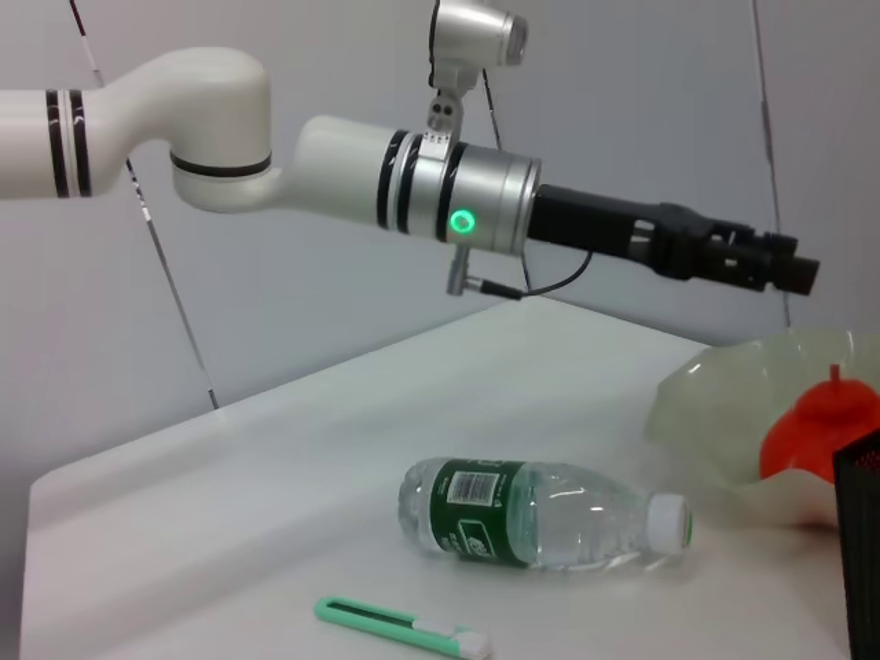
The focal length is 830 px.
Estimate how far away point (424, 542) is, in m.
0.532
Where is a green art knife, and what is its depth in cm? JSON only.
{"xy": [399, 626], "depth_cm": 47.3}
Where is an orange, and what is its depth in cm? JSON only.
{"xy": [822, 420], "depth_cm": 47.9}
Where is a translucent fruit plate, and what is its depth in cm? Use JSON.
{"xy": [715, 414], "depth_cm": 58.1}
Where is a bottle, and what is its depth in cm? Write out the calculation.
Position in the image: (535, 513)
Endpoints: (398, 507), (691, 525)
Size in pixels = √((691 − 398)² + (525 − 507)²) = 294 px
True size ≈ 18.3 cm
Distance from the camera = focal length × true size / size in pixels = 830 × 18.3 / 294 = 51.7 cm
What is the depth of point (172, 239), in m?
0.876
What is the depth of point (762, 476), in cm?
50.0
